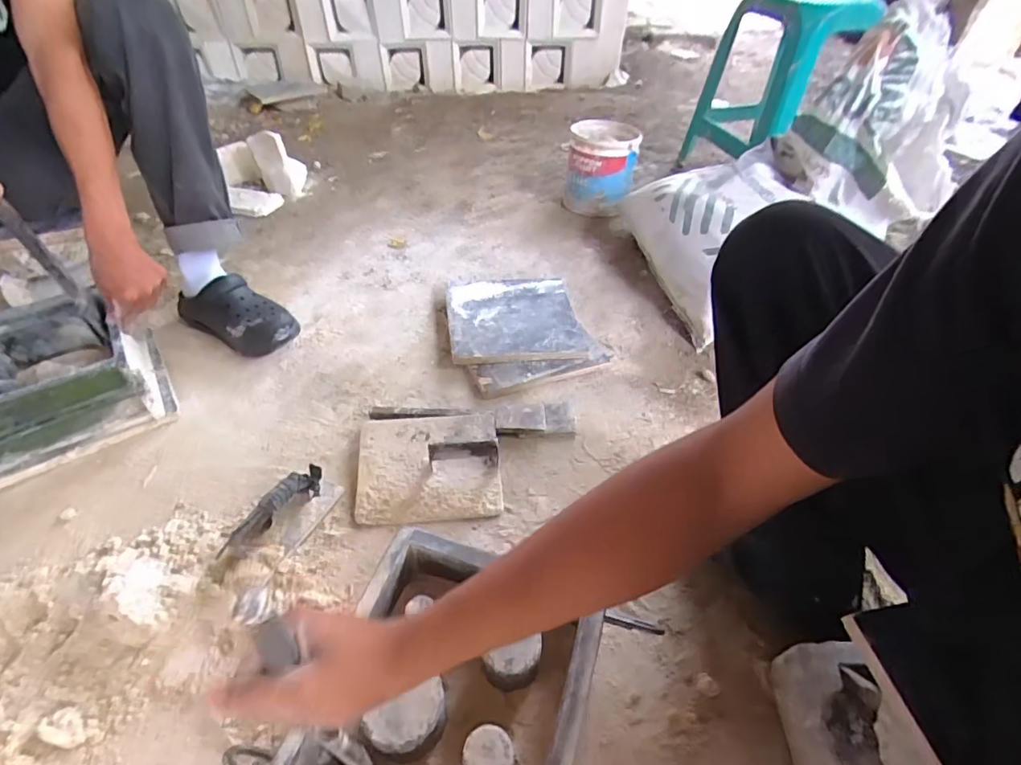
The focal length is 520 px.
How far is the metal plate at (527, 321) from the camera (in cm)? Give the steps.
Edges: (449, 341), (588, 333)
True span ≈ 27.5 cm
Span in the image = √((588 − 449)² + (341 − 333)²) = 139 px
Distance from the camera = focal length × true span / span in the image = 520 × 27.5 / 139 = 102.9 cm
